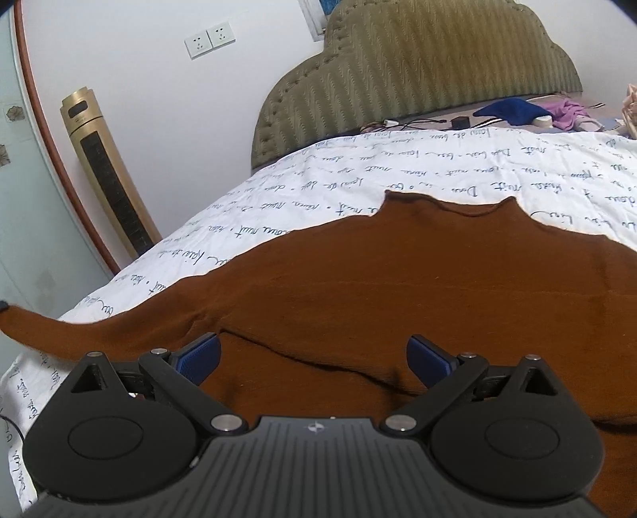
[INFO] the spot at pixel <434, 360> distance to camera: 10 cm
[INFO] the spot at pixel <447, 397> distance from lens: 6 cm
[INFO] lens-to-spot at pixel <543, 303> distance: 17 cm
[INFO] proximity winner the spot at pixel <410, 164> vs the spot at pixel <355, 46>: the spot at pixel <410, 164>
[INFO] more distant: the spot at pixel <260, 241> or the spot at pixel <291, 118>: the spot at pixel <291, 118>
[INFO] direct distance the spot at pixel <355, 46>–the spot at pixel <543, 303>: 108 cm
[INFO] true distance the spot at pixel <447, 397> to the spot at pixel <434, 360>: 4 cm
